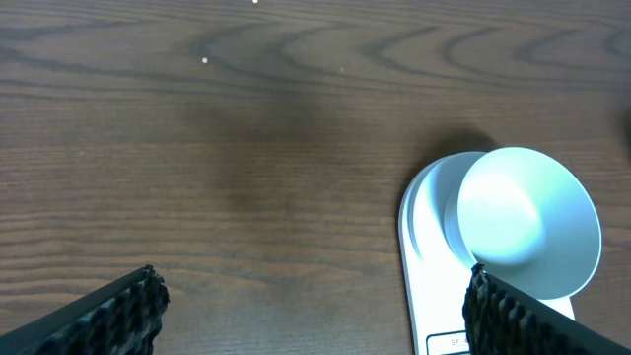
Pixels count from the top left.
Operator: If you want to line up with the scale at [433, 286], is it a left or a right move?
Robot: Right.
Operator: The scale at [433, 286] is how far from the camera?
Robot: About 0.281 m.
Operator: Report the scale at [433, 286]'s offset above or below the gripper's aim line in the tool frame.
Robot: Down by 0.137 m.
